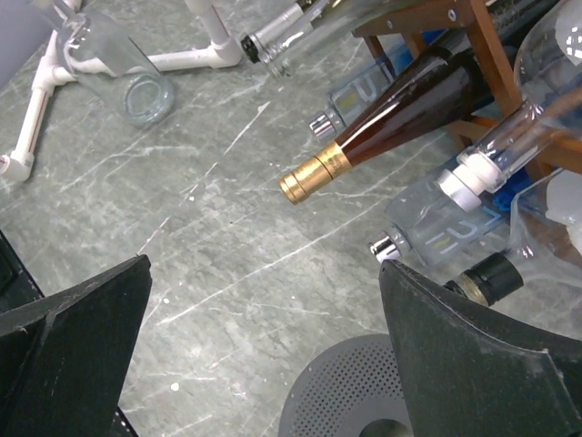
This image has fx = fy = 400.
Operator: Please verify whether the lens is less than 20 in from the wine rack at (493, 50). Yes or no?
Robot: yes
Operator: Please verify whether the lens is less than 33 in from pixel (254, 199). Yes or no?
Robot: yes
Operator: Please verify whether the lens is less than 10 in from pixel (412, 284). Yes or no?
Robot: yes
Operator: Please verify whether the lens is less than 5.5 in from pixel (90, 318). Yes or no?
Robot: yes
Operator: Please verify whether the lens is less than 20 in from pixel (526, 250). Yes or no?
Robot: yes
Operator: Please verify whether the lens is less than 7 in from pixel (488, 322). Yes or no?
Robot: yes
